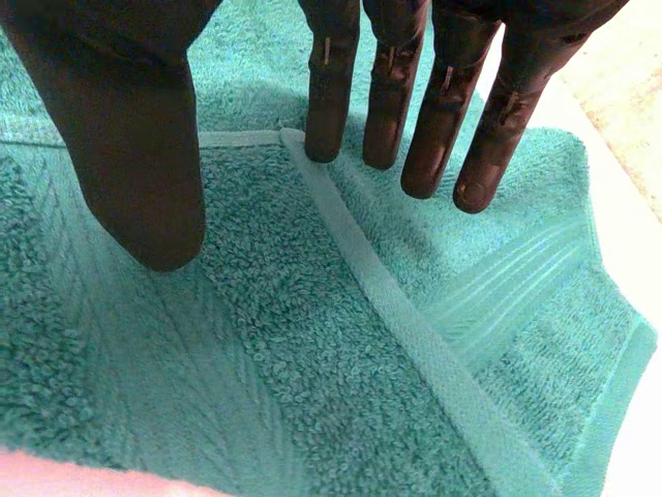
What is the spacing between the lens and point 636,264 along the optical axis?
1.333 feet

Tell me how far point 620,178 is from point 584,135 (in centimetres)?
6.7

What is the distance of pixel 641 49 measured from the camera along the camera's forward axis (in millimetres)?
484

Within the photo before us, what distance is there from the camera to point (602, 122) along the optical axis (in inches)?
20.48

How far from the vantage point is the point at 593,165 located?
0.468 m

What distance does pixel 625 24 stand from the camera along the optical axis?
19.45 inches

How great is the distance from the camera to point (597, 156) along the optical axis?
0.486 meters

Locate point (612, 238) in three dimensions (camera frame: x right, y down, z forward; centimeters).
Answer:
(28.9, -0.6, 40.8)

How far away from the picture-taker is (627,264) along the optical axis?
39.7cm

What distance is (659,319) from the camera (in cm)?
37.9

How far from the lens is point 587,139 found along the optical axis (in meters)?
0.496

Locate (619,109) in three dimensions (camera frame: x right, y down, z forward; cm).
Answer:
(36.6, -17.0, 50.6)

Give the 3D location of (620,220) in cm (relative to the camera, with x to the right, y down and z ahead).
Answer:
(31.6, -2.7, 43.5)
